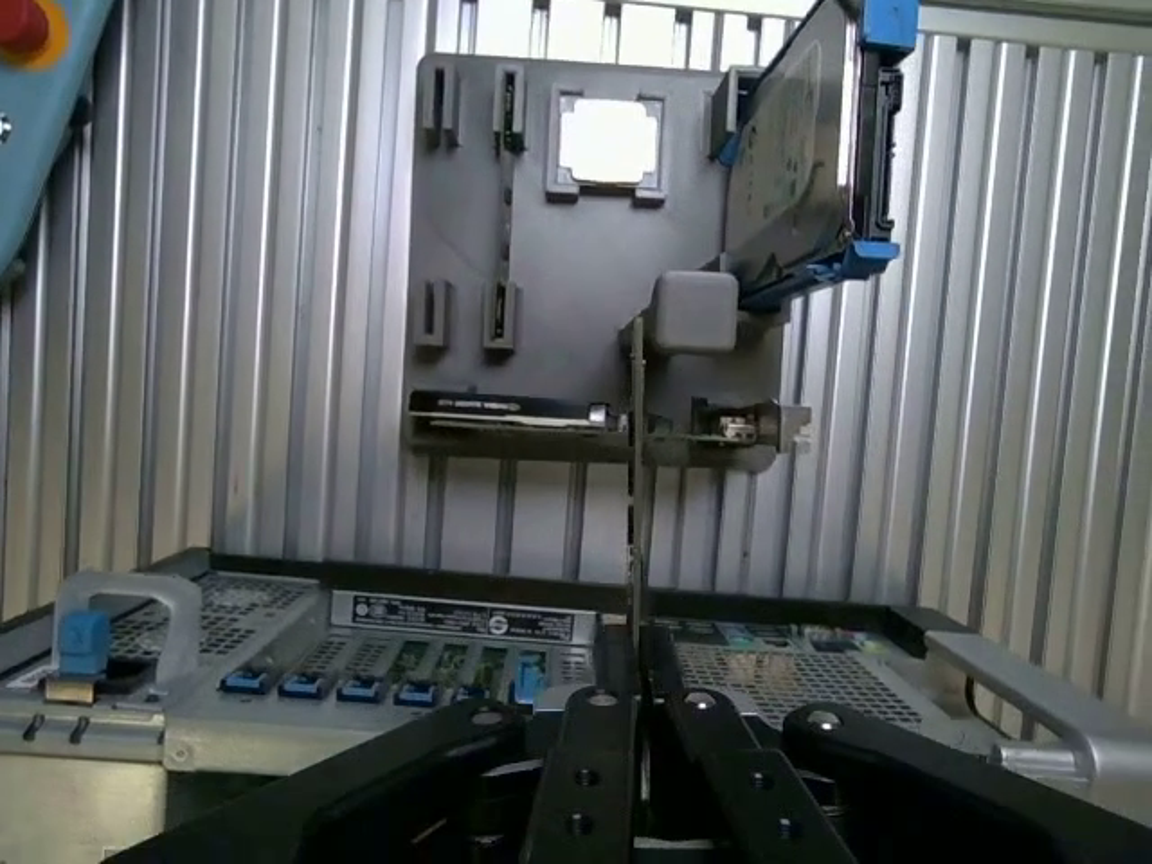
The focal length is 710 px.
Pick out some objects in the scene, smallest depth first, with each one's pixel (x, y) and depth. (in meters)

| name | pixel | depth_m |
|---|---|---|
| metal server chassis | [80, 783] | 0.227 |
| hard drive | [809, 157] | 0.272 |

